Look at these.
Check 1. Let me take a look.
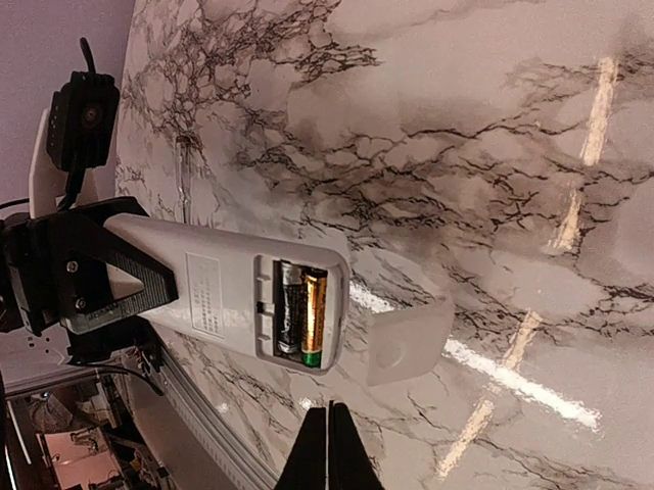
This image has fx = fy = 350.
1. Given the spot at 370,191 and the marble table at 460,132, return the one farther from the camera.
spot at 370,191
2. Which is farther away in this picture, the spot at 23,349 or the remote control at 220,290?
spot at 23,349
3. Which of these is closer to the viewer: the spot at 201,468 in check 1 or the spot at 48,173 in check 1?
spot at 48,173 in check 1
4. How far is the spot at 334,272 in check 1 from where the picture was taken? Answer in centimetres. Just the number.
12.3
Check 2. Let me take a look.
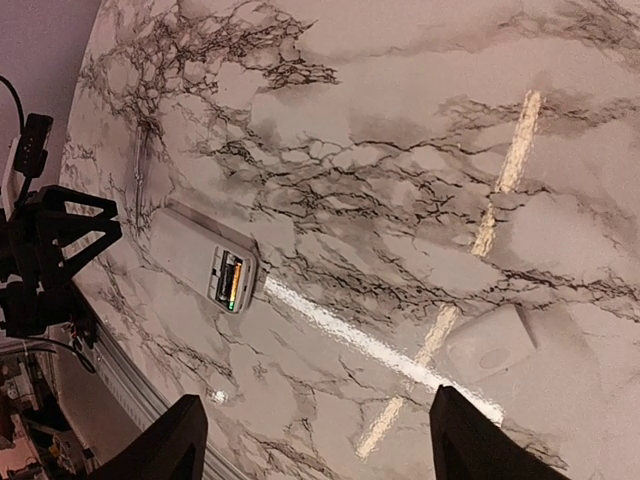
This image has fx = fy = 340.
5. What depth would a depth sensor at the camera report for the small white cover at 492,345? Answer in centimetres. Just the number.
17.6
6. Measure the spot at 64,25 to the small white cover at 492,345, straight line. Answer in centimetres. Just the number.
78.9
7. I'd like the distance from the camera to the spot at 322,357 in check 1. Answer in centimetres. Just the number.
13.4
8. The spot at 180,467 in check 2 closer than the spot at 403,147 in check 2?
Yes.
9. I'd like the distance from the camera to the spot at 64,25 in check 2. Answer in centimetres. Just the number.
44.9
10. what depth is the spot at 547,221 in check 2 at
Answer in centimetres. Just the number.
15.8
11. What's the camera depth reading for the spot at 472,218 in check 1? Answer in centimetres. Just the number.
15.6
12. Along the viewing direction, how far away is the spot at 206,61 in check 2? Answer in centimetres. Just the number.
28.8
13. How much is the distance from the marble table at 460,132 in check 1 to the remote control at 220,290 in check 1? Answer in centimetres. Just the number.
13.0
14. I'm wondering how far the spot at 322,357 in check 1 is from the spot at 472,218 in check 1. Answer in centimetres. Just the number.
9.3
